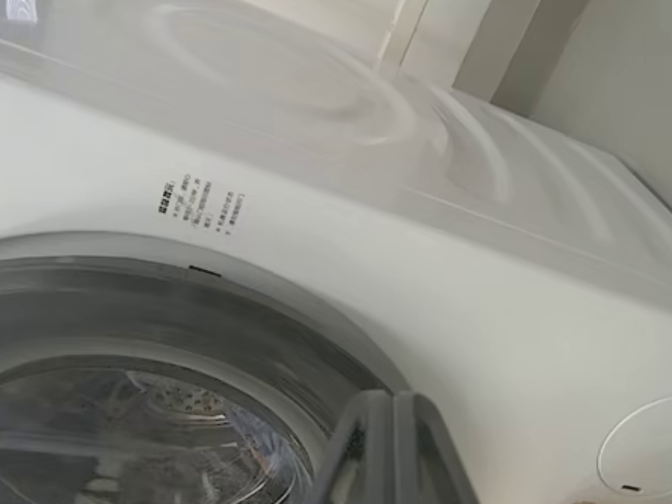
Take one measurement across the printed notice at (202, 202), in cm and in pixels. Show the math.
True span: about 4.5 cm
Opposite edges: (163, 188), (240, 217)
Span in the image = sqrt((240 - 163)^2 + (217 - 188)^2) = 82 px
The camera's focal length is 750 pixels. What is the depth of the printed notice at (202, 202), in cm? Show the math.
Depth = focal length * true span / span in the image = 750 * 4.5 / 82 = 41.2 cm
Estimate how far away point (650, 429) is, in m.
0.56
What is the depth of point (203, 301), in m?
0.41
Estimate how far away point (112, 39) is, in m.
0.47
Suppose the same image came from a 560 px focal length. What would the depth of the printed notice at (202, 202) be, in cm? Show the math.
Depth = focal length * true span / span in the image = 560 * 4.5 / 82 = 30.7 cm
